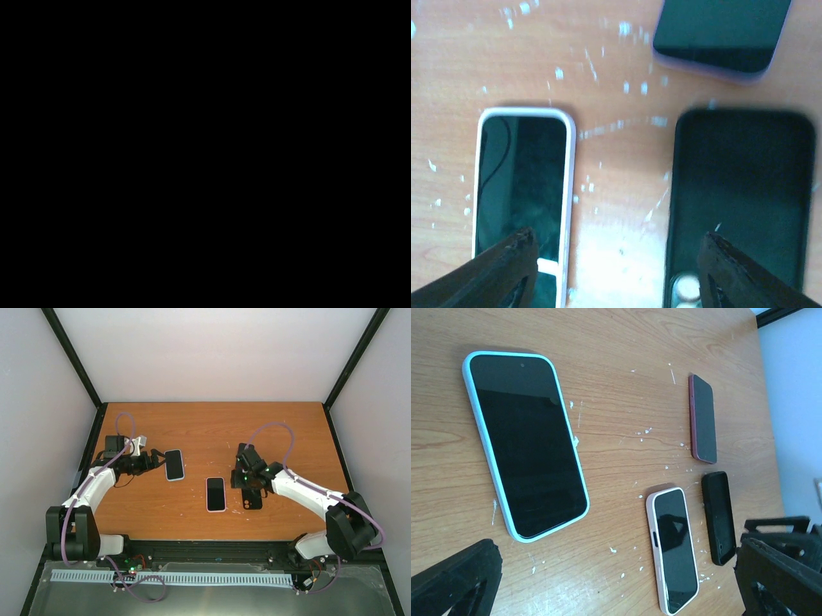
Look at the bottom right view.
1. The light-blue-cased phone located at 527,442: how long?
15 cm
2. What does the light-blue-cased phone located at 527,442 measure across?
8 cm
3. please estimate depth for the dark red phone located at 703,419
42 cm
